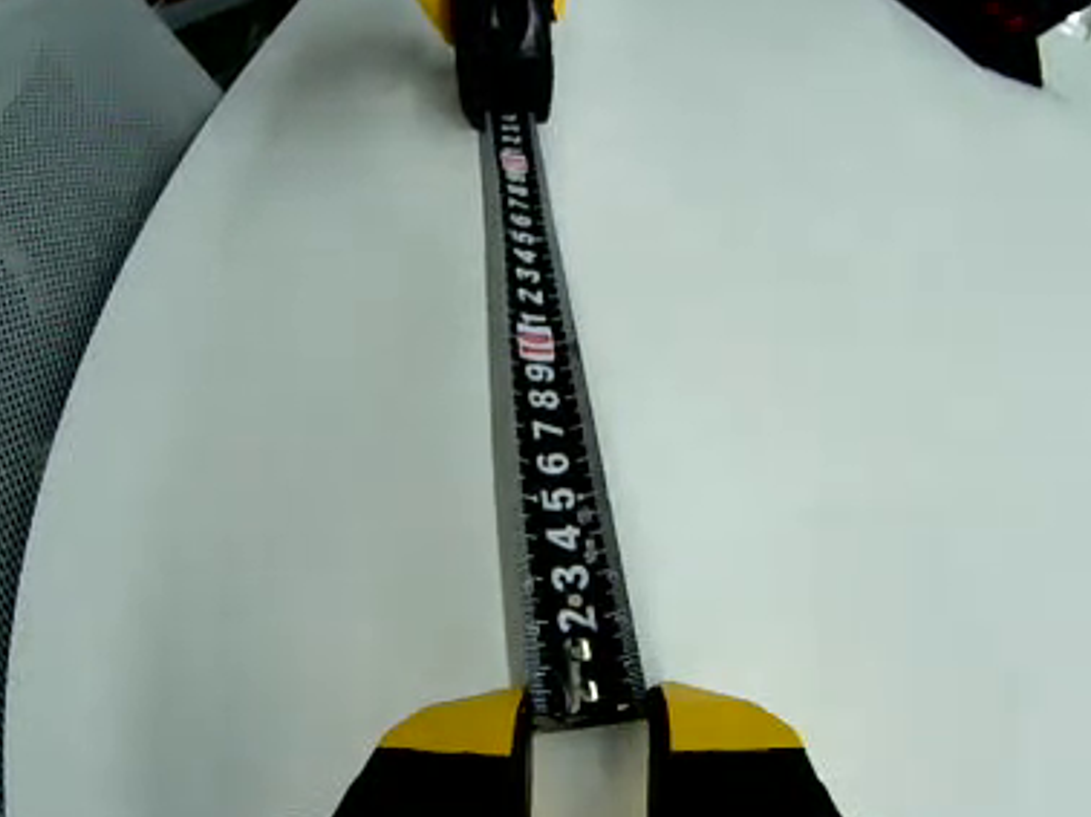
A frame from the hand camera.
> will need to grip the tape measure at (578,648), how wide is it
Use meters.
0.024 meters.
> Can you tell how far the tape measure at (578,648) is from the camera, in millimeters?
121 millimeters.
